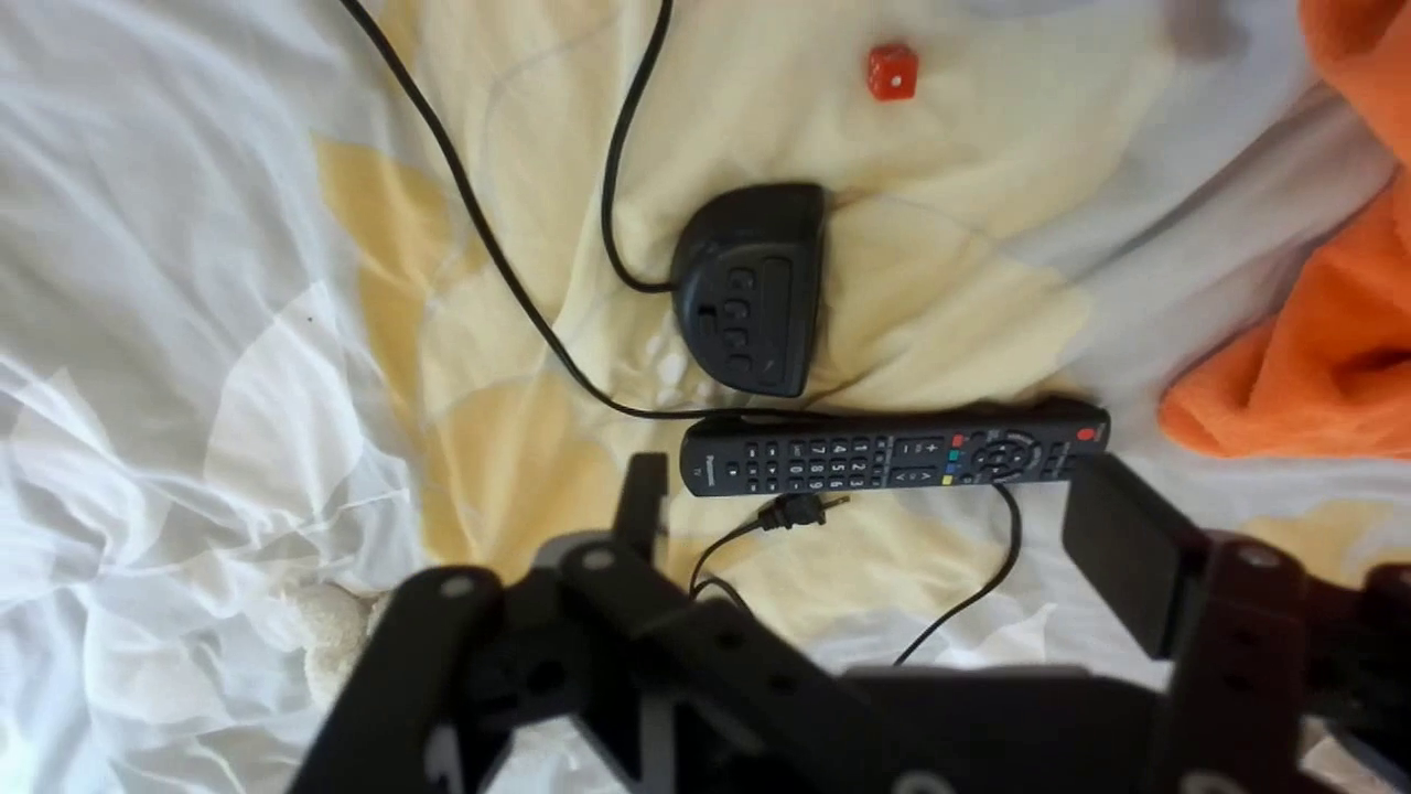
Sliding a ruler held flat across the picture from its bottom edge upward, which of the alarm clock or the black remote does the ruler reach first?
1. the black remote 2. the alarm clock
1. the black remote
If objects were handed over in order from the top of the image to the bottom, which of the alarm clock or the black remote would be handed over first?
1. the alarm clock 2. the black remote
1. the alarm clock
